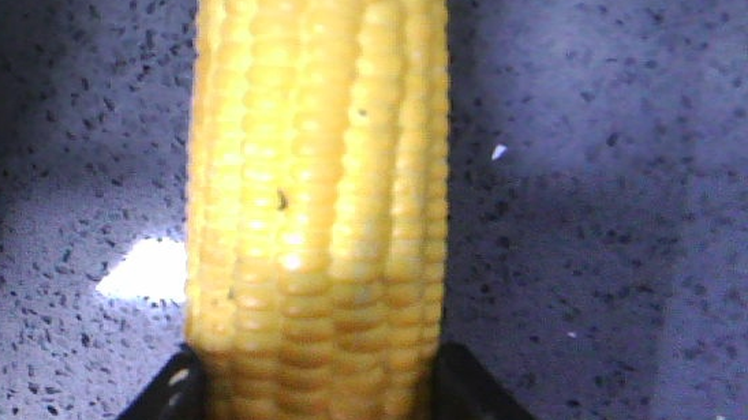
Report fingertip-to-corn at <315, 224> range. [mm] A rough figure will do. Digits only. 35
